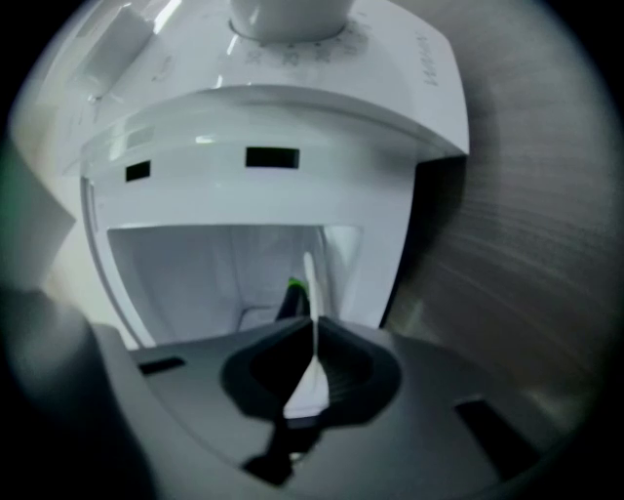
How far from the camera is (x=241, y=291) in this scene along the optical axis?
35.5 centimetres

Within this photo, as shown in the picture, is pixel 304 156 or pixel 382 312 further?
pixel 382 312

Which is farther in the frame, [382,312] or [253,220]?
[382,312]

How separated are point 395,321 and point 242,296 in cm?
36.7

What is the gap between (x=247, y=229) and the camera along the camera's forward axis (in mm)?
304

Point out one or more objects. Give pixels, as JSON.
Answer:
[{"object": "dark eggplant", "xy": [291, 303]}, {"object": "white plate", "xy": [308, 277]}]

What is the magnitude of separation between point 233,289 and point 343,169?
36.4 cm

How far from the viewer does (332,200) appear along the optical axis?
7.0 centimetres

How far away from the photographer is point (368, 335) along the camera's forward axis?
0.07 m

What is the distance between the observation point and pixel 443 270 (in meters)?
0.07

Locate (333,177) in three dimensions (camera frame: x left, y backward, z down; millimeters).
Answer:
(-9, -66, -33)

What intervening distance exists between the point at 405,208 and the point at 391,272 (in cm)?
4.5

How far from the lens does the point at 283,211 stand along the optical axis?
0.07 meters

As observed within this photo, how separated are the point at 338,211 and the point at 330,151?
2.9 centimetres

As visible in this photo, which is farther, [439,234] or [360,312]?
[360,312]

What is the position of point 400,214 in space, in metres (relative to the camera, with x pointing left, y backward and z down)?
(-0.052, -0.081, -0.020)

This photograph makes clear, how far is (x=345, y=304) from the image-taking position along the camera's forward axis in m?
0.10

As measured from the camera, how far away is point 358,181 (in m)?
0.07
